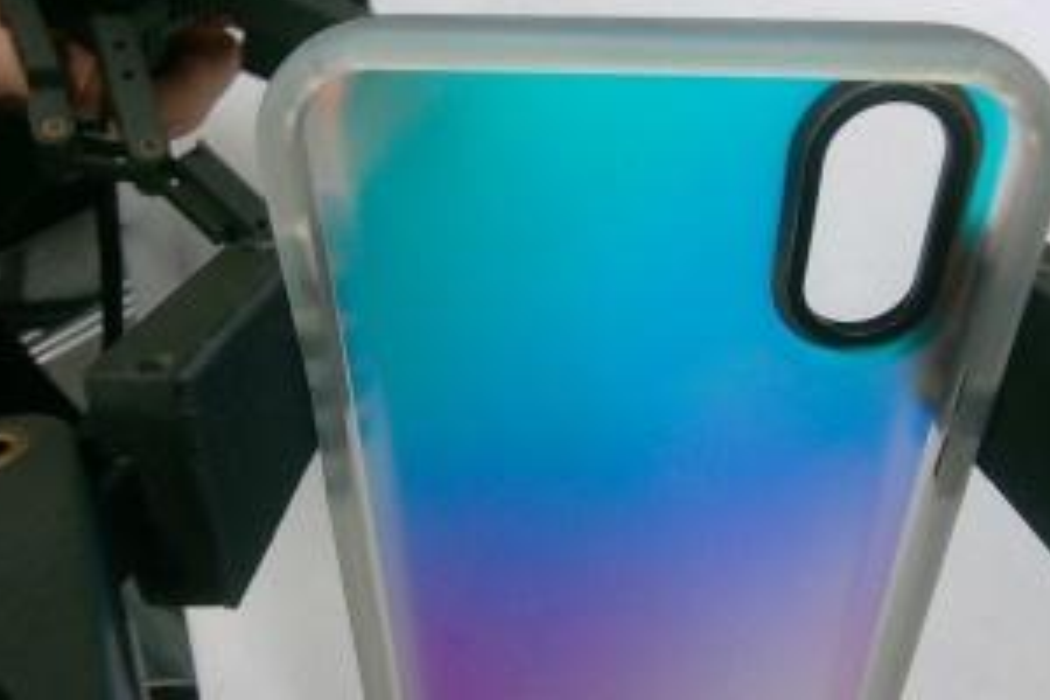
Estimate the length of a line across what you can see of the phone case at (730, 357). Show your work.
True size ~ 7.4 cm
Endpoints: (306, 357), (1006, 357)
Apparent size = 1006 - 306 = 700 px
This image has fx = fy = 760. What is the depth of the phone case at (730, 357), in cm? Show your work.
Distance = focal length * true size / apparent size = 760 * 7.4 / 700 = 8.0 cm
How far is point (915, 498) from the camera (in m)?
0.085
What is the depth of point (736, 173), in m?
0.074
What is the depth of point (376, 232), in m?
0.077
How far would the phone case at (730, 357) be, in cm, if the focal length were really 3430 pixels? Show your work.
Distance = focal length * true size / apparent size = 3430 * 7.4 / 700 = 36.3 cm
